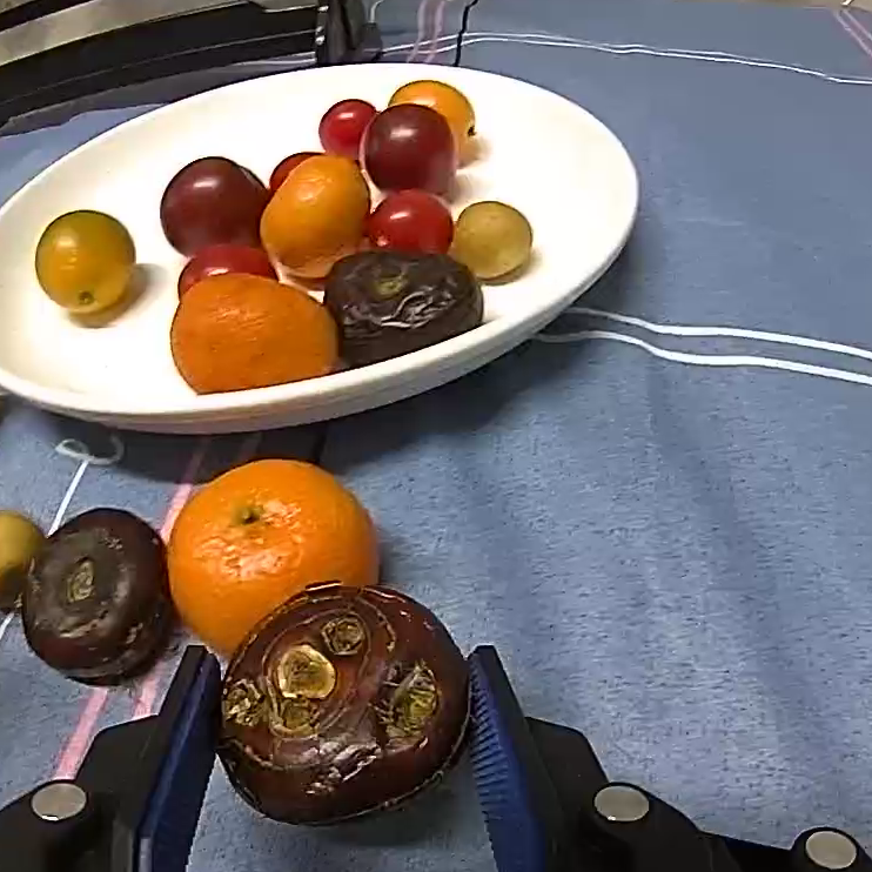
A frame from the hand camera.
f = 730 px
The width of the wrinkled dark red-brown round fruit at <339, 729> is 4cm.
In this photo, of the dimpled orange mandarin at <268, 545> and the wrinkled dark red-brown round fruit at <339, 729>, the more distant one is the dimpled orange mandarin.
